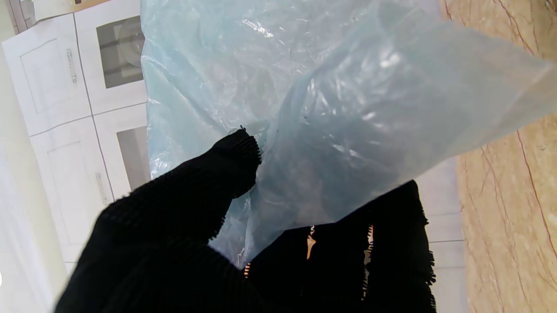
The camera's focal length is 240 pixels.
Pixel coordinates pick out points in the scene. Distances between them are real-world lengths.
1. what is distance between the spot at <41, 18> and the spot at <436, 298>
About 98.4 centimetres apart.
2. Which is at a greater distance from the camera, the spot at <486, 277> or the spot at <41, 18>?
The spot at <41, 18>.
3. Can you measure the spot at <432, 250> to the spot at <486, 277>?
Around 9.4 centimetres, point to point.
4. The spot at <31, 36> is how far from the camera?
I'd estimate 50.7 centimetres.
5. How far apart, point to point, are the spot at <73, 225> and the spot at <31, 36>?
roughly 42.9 centimetres
